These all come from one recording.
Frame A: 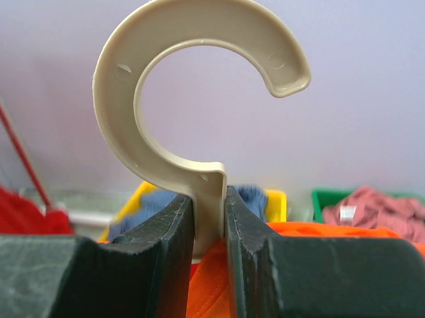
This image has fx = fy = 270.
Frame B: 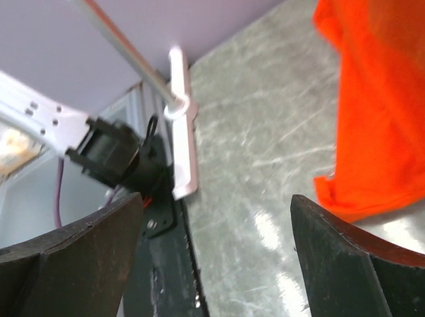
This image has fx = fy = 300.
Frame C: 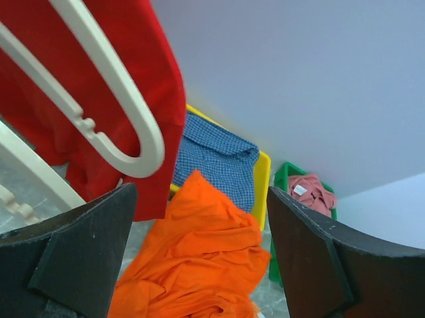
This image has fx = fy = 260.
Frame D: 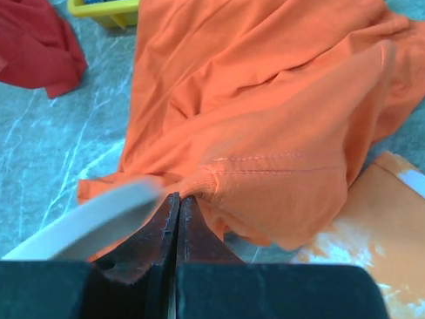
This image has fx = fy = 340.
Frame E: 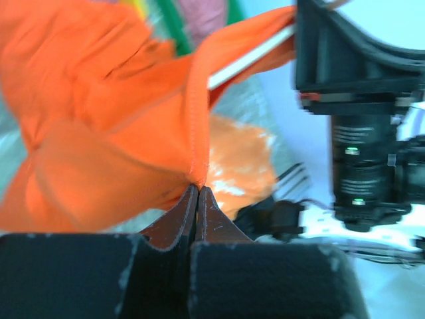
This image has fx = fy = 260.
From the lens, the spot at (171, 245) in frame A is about seven centimetres away.
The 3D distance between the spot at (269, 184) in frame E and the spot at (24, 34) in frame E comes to fifty-nine centimetres.
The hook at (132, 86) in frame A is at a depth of ten centimetres.
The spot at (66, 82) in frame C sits twenty-eight centimetres from the camera.
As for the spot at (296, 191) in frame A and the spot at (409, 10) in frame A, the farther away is the spot at (296, 191) in frame A.
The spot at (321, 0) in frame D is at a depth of thirty-four centimetres.
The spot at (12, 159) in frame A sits seventy-eight centimetres from the camera.
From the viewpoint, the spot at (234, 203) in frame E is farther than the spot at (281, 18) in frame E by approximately thirty-six centimetres.
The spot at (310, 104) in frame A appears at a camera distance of fifty-five centimetres.
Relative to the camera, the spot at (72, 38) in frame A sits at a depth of fifty-eight centimetres.
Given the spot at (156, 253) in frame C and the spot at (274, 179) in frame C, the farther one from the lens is the spot at (274, 179) in frame C.
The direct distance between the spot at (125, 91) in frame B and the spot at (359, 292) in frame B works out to seventy-one centimetres.
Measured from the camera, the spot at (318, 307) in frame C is eight centimetres away.
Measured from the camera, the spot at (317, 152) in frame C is seventy-eight centimetres away.
